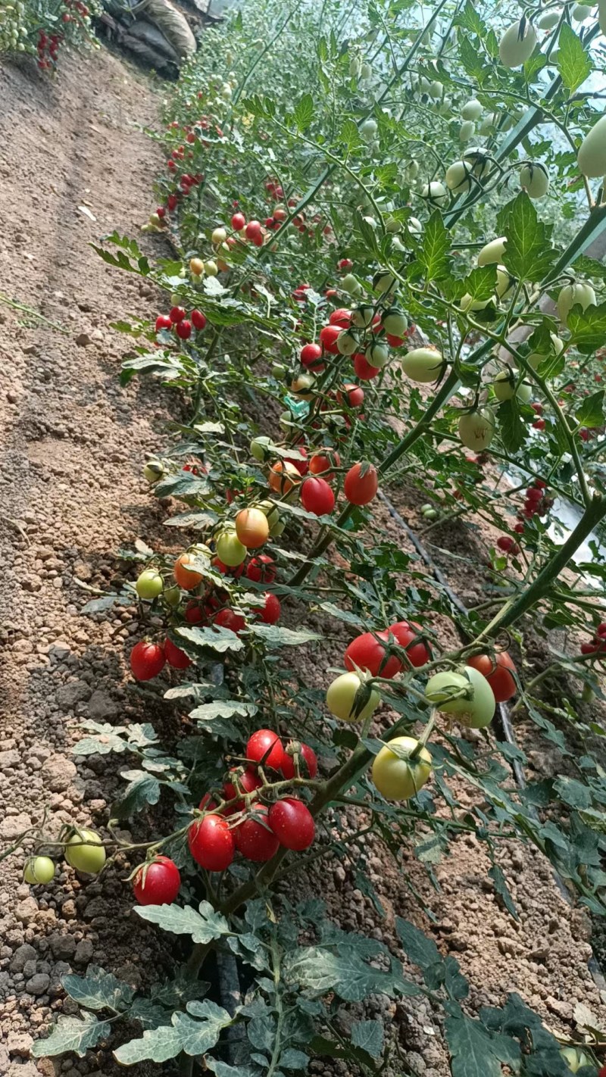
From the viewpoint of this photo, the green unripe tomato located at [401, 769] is 47.3 centimeters away.
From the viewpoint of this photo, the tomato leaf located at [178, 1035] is 50.4 centimeters away.
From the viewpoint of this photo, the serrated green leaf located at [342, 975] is 50.8 centimeters away.
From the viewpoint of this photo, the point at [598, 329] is 50.8 centimeters away.
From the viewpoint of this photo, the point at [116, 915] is 70.2 centimeters away.
